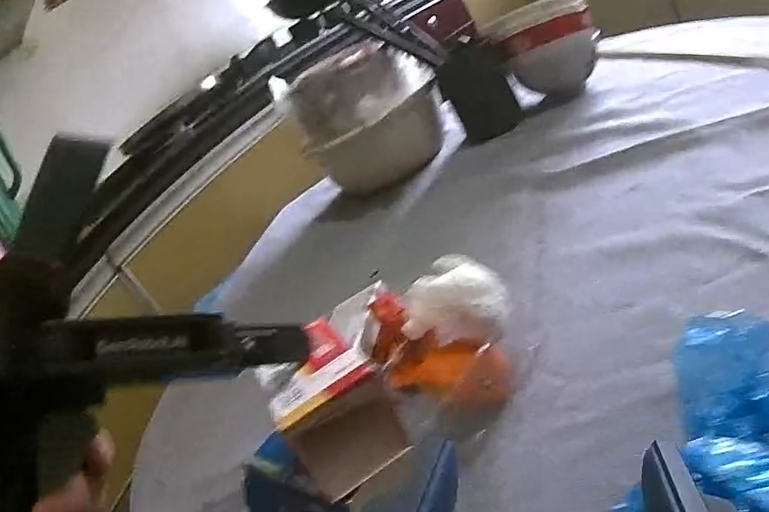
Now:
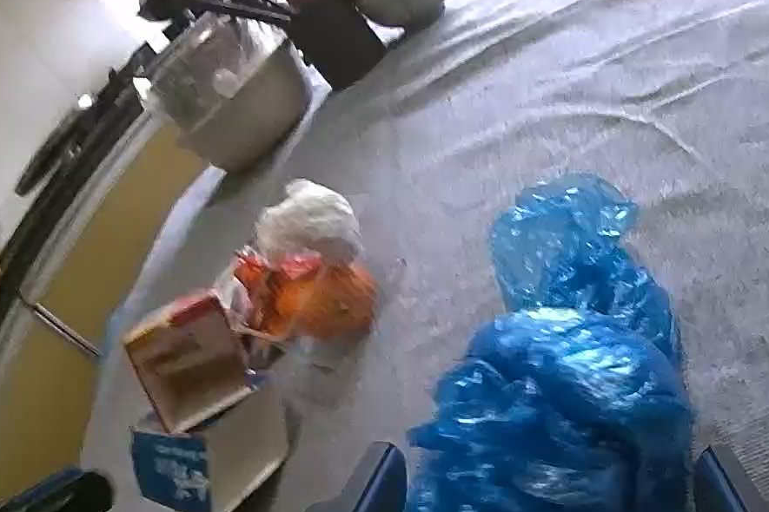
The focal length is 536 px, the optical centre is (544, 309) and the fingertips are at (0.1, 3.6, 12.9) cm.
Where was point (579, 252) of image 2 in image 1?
[743, 386]
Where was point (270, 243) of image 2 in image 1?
[422, 311]
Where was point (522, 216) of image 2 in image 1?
[696, 342]
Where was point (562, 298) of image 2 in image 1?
[728, 424]
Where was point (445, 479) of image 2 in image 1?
out of view
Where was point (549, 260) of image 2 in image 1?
[717, 387]
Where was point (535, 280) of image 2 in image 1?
[706, 404]
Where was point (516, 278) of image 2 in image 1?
[689, 398]
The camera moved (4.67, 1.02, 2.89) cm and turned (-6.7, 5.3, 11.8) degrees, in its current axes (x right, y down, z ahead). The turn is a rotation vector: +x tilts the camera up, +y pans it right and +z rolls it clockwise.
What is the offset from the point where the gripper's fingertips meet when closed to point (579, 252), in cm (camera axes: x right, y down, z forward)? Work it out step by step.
In image 1: (743, 386)
Lens distortion: too large to triangulate
Depth ≈ 16.2 cm
Right of the camera = (x - centre x) · depth / focal length = (579 - 544) · 16.2 / 536 = 1.1 cm
Down from the camera = (y - centre y) · depth / focal length = (252 - 309) · 16.2 / 536 = -1.7 cm
Offset = (right, down, depth) - fingertips = (1.1, -1.7, 16.2) - (0.1, 3.6, 12.9) = (1.0, -5.3, 3.3) cm
Is that point where the fingertips would close? no
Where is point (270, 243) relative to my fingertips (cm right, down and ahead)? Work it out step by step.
In image 1: (422, 311)
Lens distortion: too large to triangulate
Depth ≈ 22.2 cm
Right of the camera ≈ -12.6 cm
Down from the camera ≈ -3.0 cm
Offset = (right, down, depth) - fingertips = (-12.6, -3.0, 22.2) - (0.1, 3.6, 12.9) = (-12.7, -6.6, 9.3) cm
Is that point where the fingertips would close? no
